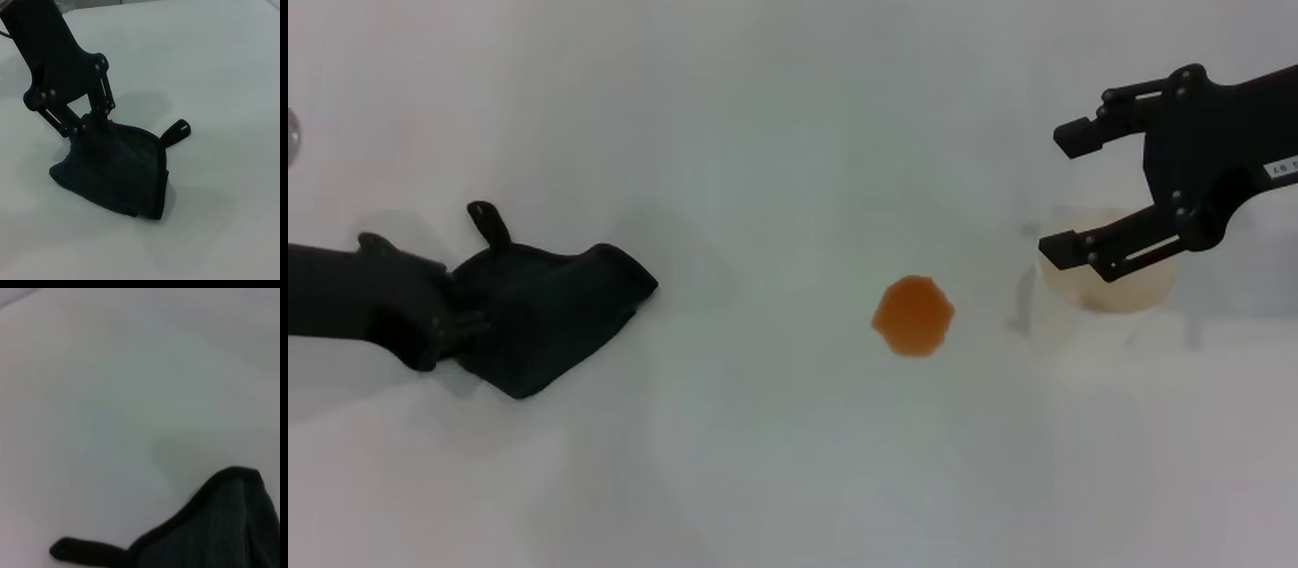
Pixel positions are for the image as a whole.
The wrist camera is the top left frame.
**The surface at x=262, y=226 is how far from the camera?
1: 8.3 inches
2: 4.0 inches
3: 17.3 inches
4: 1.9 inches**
3

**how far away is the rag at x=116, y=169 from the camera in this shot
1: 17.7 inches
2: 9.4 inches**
1

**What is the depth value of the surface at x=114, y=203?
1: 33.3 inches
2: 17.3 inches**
2

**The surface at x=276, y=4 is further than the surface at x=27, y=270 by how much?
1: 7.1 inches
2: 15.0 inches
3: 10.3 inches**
2

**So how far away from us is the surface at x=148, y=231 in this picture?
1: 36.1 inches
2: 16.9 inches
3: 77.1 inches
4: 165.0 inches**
2

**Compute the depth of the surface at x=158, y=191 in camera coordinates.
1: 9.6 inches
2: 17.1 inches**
2

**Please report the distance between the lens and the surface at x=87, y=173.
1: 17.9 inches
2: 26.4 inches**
1

